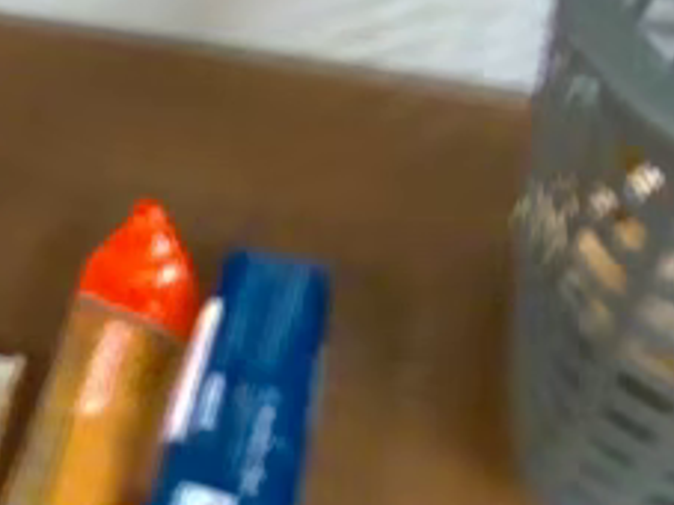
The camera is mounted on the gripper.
From where the picture was taken, the point at column 206, row 411 is about 407 millimeters away.
From where the picture was taken, the point at column 135, row 349 is about 441 millimeters away.
From where the picture was taken, the point at column 616, row 262 is about 309 millimeters away.
From where the picture was taken, the point at column 420, row 57 is about 676 millimeters away.
From where the picture was taken, the point at column 369, row 458 is about 484 millimeters away.
From where the picture was taken, the point at column 595, row 194 is about 307 millimeters away.
